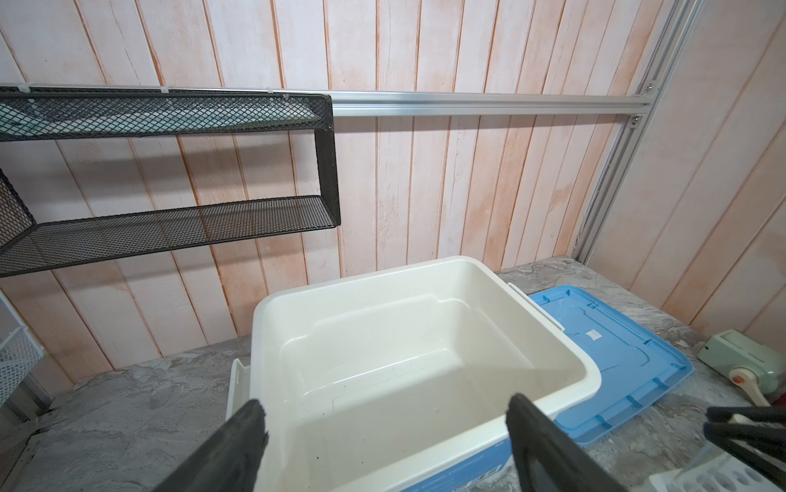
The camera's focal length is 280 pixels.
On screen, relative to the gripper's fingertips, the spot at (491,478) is lower.
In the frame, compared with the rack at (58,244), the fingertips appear lower.
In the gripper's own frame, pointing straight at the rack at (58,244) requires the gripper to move down.
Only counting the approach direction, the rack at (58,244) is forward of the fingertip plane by 19 centimeters.
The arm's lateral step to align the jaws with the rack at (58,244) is 32 centimeters to the left.
